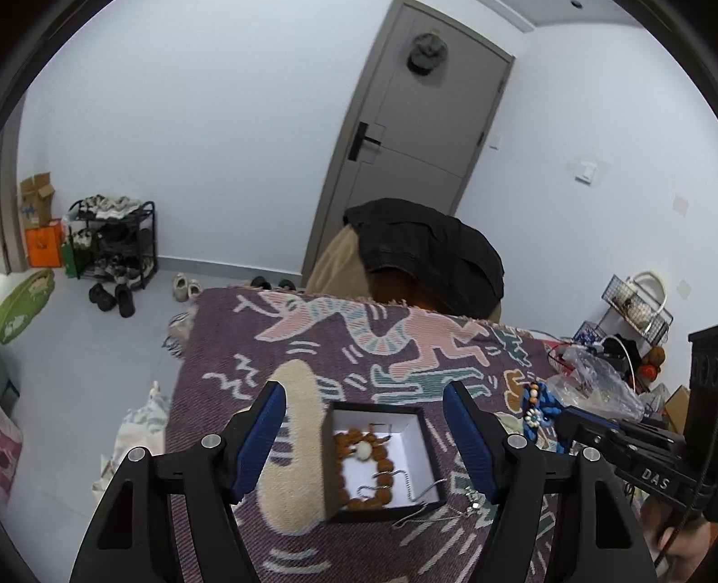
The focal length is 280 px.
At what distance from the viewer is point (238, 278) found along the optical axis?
1727mm

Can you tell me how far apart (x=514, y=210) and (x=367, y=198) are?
33.70 inches

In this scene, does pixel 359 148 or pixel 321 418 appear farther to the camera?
pixel 359 148

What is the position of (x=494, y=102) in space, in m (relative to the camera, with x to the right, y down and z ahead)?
(0.868, -1.250, 1.351)

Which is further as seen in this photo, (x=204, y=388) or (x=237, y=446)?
(x=204, y=388)

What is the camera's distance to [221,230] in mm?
1531

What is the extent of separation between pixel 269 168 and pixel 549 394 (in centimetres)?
159.1

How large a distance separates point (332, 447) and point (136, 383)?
46.48 inches

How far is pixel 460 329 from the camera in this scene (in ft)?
1.74

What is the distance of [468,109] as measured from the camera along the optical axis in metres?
1.38

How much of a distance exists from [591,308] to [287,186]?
1610 mm

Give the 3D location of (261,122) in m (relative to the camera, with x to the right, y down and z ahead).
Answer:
(-0.520, -0.918, 1.236)

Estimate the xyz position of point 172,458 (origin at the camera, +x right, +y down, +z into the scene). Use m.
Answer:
(-0.058, 0.050, 0.060)

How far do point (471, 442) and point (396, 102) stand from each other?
1672mm

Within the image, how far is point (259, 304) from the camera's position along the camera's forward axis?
1.365ft

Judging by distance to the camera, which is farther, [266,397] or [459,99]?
[459,99]

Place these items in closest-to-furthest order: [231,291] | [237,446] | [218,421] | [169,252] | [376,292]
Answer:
[237,446] < [218,421] < [231,291] < [376,292] < [169,252]

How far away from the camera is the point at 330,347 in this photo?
1.334 ft

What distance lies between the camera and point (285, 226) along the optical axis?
162.1cm

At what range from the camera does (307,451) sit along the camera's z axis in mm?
256

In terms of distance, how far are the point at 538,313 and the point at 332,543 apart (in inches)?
48.33

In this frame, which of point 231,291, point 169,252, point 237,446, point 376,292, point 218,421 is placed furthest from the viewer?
point 169,252

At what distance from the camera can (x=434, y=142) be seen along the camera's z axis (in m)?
1.48
